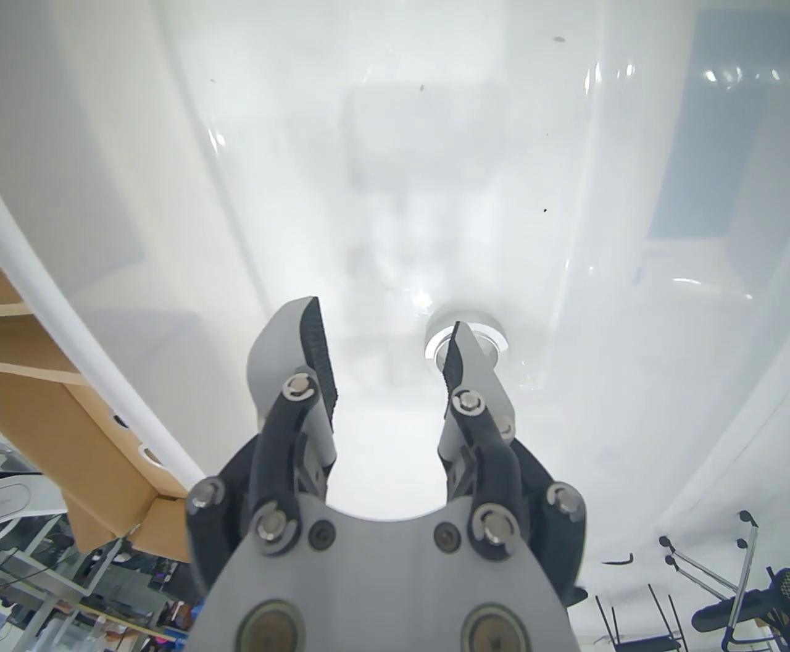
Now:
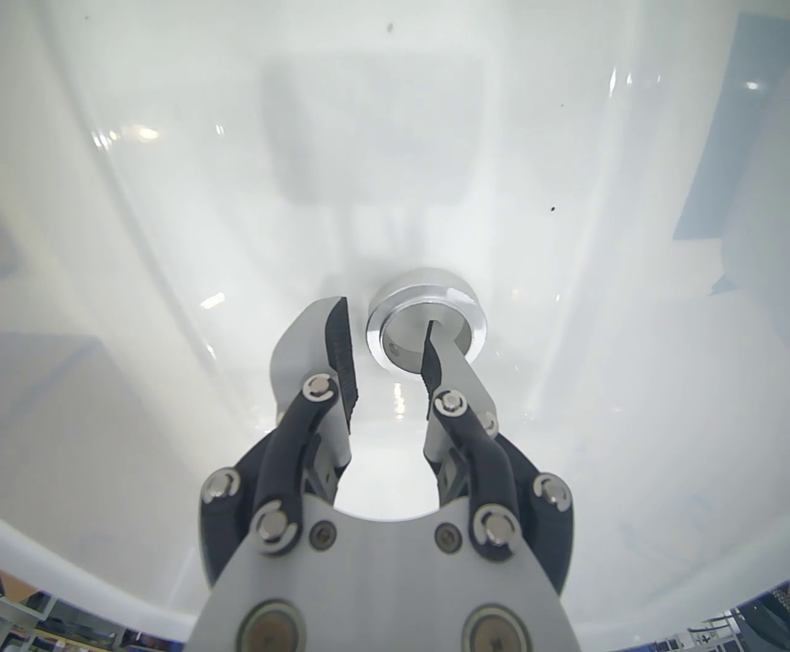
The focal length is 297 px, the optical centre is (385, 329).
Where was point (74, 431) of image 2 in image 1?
[179, 380]
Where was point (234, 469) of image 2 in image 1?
on the gripper
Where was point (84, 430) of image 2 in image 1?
[186, 381]
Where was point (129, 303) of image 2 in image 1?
[224, 285]
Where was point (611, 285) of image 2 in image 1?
[600, 269]
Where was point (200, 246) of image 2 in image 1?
[281, 242]
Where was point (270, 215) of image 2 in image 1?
[333, 218]
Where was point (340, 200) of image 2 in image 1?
[384, 207]
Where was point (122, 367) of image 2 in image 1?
[211, 337]
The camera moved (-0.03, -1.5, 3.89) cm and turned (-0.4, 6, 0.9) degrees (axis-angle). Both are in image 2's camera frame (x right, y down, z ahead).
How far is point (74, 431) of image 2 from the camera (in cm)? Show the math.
In image 1: (179, 380)
Lens distortion: too large to triangulate
Depth ≈ 13.0 cm
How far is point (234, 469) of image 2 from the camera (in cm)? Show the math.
In image 1: it moves with the camera, so can't triangulate
Depth ≈ 7.5 cm
